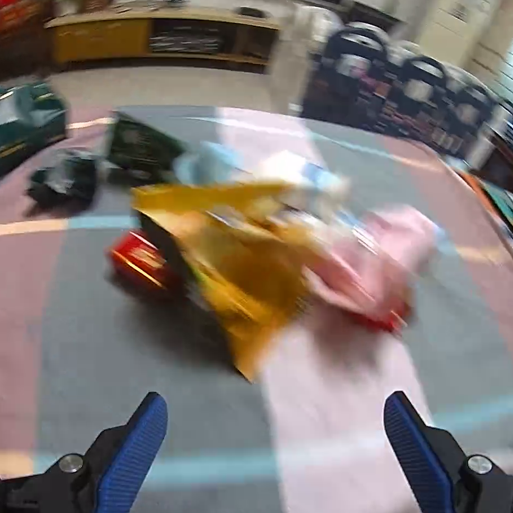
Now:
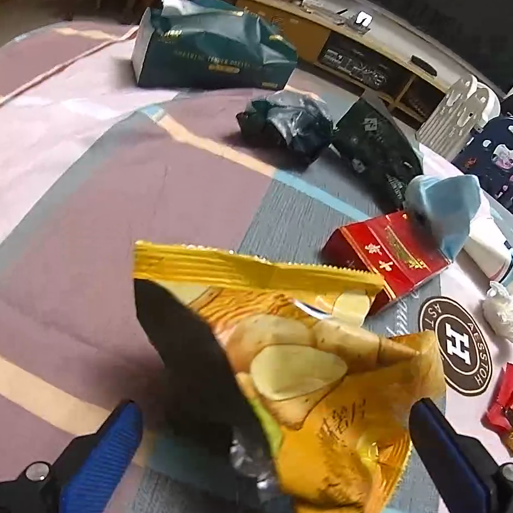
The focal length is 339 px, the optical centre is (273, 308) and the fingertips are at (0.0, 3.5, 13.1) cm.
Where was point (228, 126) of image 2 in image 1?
[27, 202]
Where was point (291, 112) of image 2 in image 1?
[61, 168]
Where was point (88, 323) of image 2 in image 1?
out of view
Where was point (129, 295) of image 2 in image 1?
out of view
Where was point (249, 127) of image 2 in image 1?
[40, 196]
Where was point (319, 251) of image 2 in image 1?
[111, 274]
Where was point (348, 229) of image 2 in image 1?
[116, 249]
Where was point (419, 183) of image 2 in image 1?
[177, 171]
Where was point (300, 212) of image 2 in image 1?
[91, 247]
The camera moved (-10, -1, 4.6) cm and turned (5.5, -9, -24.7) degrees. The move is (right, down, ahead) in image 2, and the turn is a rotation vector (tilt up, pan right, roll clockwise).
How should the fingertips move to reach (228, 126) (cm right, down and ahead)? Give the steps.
In image 1: (27, 202)
Lens distortion: too large to triangulate
Estimated depth ~ 25.3 cm
Right of the camera ~ -3.8 cm
Down from the camera ~ -15.3 cm
From the fingertips = (right, down, depth) - fingertips = (-3.8, -15.3, 25.3) - (0.0, 3.5, 13.1) = (-3.8, -18.8, 12.2) cm
Would the fingertips close on that exact spot? no
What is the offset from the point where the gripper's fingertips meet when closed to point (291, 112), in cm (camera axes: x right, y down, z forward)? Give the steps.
In image 1: (61, 168)
Lens distortion: too large to triangulate
Estimated depth ~ 23.3 cm
Right of the camera ~ 1.4 cm
Down from the camera ~ -15.4 cm
From the fingertips = (right, down, depth) - fingertips = (1.4, -15.4, 23.3) - (0.0, 3.5, 13.1) = (1.4, -18.9, 10.2) cm
Would the fingertips close on that exact spot? no
